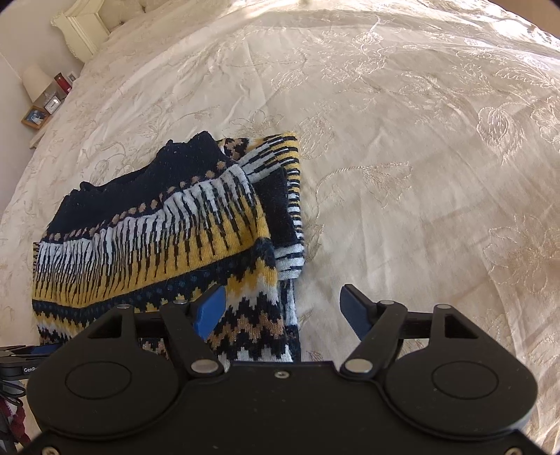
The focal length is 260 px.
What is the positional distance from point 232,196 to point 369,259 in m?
0.12

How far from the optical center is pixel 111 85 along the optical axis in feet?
1.98

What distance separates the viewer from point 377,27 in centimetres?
34.2

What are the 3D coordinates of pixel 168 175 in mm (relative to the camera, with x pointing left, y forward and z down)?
(127, 266, -61)

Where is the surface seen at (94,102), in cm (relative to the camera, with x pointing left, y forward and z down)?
(58.9, 58.2, -40.0)

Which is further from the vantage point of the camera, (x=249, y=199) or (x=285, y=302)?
(x=249, y=199)

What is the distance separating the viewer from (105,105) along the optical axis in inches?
19.81

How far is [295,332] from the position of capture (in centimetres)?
17.6

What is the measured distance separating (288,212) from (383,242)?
7.7cm

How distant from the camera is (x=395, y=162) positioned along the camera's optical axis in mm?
207

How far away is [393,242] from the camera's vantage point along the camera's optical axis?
18.3 cm

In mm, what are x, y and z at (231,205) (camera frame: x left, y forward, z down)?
(44, 218, -21)

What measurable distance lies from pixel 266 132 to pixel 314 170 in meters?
0.08

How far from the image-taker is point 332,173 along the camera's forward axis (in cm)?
22.4

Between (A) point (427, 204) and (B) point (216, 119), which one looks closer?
(A) point (427, 204)

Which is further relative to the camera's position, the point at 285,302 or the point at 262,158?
the point at 262,158

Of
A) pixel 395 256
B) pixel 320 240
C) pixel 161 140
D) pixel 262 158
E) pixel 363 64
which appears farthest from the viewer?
pixel 161 140

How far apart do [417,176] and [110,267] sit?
0.31 m

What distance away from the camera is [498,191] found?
0.506 feet

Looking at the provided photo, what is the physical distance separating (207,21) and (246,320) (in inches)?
38.77

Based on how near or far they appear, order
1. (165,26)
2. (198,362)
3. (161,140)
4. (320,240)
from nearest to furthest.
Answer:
(198,362) → (320,240) → (161,140) → (165,26)

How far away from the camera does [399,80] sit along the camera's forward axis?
9.61 inches

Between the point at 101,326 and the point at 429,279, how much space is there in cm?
18.8
